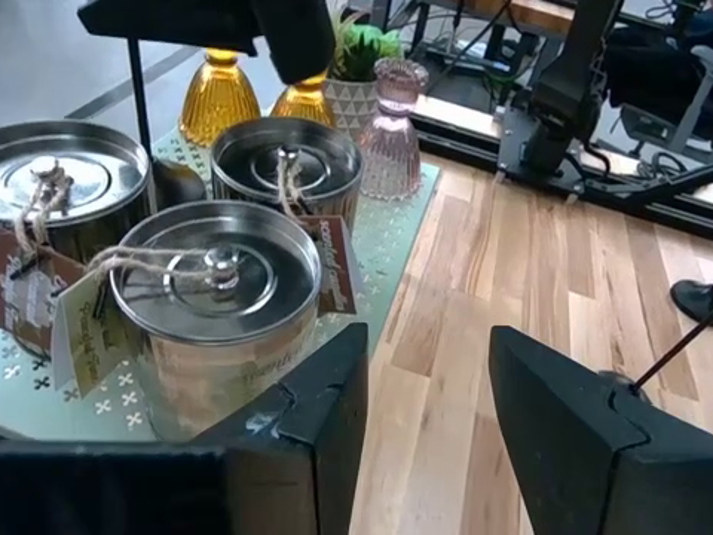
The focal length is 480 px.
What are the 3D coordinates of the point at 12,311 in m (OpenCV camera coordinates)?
(-0.135, 0.017, 0.197)

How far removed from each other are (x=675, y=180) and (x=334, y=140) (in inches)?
22.96

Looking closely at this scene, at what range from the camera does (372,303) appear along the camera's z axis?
0.991 feet

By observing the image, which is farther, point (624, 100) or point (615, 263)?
point (624, 100)

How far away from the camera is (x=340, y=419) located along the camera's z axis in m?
0.073

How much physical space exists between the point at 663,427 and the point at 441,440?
1.154 ft

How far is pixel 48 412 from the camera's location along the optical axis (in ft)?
0.742

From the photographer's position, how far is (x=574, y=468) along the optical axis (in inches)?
2.64

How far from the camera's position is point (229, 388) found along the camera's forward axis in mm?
179

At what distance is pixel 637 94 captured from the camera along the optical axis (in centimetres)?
173.5

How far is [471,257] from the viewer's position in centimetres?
55.7

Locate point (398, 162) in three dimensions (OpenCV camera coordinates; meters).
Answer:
(0.034, -0.081, 0.373)

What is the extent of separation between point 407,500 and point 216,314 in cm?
25.5

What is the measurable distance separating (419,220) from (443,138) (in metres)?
0.393

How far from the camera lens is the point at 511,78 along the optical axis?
2.731 meters

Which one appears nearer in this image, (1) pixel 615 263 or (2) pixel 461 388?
(2) pixel 461 388

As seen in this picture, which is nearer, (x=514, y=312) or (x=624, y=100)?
(x=514, y=312)
